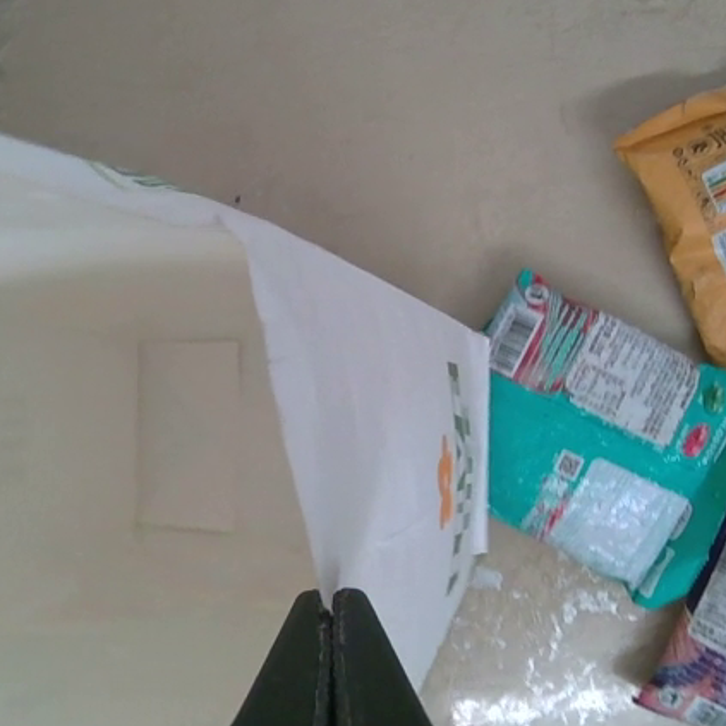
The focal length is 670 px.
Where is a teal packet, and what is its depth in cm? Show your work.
Position in the image: (622, 438)
Endpoints: (552, 543), (645, 336)
Apparent size = √((645 - 552)² + (543 - 336)²) = 227 px
Real size ≈ 11.6 cm
Distance = focal length · real size / apparent size = 670 · 11.6 / 227 = 34.2 cm
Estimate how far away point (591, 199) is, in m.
0.37
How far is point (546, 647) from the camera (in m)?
0.38
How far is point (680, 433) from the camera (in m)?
0.33
